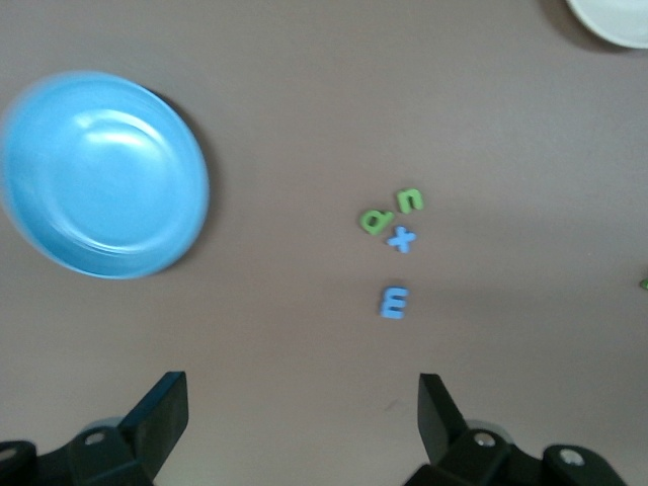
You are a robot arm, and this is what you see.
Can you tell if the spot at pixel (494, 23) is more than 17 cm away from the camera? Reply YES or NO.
YES
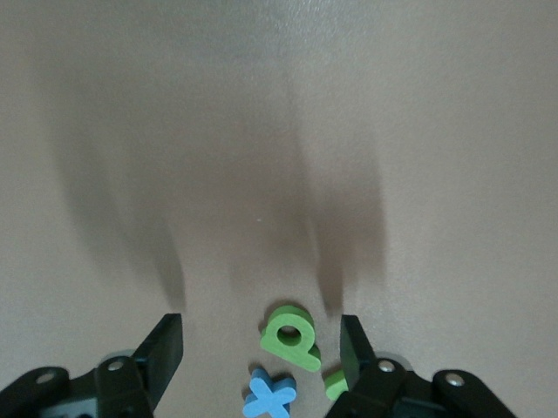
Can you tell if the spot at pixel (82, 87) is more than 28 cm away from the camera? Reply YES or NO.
NO
